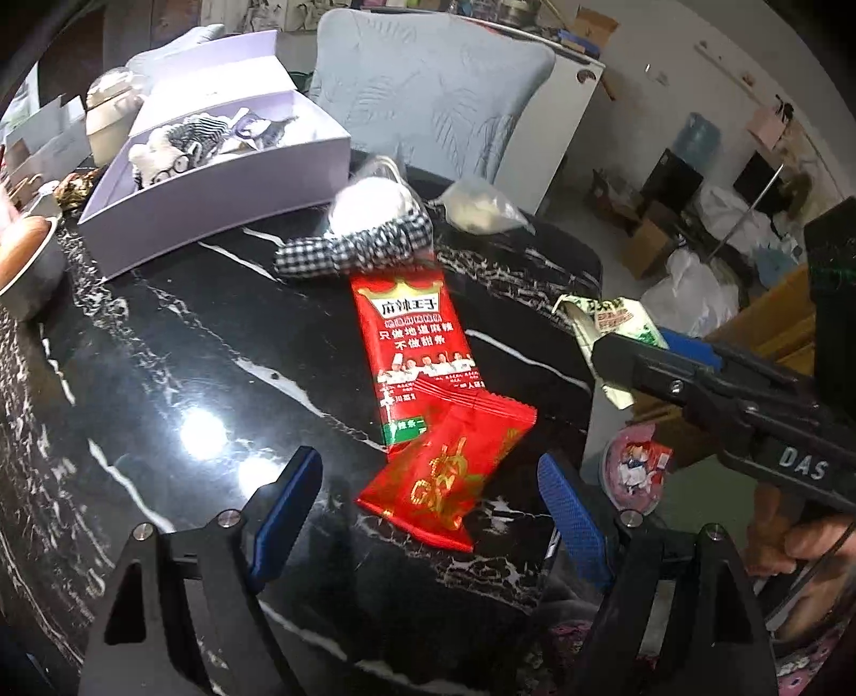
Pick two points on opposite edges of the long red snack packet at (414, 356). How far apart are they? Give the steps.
Real span ≈ 5.4 cm
Endpoints: (369, 366), (468, 345)
Span in pixels = √((468 - 369)² + (366 - 345)²) = 101 px
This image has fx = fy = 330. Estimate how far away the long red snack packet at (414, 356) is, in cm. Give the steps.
Distance from the camera = focal length × real span / span in pixels = 330 × 5.4 / 101 = 17.6 cm
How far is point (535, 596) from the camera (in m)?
0.122
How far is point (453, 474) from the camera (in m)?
0.115
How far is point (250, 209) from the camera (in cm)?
20.4
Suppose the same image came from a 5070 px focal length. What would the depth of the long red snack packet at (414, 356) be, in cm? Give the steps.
Distance from the camera = focal length × real span / span in pixels = 5070 × 5.4 / 101 = 271.1 cm
